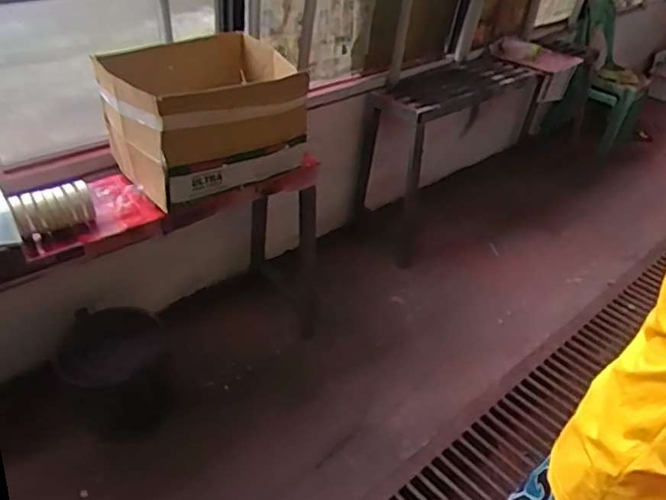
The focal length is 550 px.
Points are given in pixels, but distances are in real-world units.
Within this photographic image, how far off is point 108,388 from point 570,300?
1797 mm

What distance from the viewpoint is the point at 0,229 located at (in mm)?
1261

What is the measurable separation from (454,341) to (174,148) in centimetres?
129.6

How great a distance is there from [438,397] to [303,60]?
1386 millimetres

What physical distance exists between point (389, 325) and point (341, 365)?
0.291 metres

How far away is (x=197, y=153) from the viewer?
144.4 centimetres

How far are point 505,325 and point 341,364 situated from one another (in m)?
0.721

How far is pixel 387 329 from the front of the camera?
2.118m

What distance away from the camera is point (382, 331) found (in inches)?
83.09

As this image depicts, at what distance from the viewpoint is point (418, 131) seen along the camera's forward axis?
85.86 inches

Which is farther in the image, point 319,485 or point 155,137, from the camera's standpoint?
point 319,485

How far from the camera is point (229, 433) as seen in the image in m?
1.791

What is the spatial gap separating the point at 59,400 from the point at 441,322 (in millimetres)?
1397

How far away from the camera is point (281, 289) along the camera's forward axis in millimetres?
2199

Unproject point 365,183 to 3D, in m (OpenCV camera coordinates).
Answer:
(0.150, -0.308, 2.544)

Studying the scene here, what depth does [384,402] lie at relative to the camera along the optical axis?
72.68 inches

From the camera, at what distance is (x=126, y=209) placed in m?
1.507

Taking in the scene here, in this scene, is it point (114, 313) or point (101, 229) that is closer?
point (101, 229)

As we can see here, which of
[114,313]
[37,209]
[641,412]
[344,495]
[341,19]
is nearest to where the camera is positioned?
[641,412]

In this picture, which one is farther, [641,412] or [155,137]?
[155,137]

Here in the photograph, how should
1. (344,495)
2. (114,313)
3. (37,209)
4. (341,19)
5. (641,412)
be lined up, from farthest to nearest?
(341,19) → (114,313) → (344,495) → (37,209) → (641,412)

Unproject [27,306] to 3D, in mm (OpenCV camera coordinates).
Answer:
(-998, 186, 1806)

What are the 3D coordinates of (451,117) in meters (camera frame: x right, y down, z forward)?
(0.569, -0.634, 2.644)
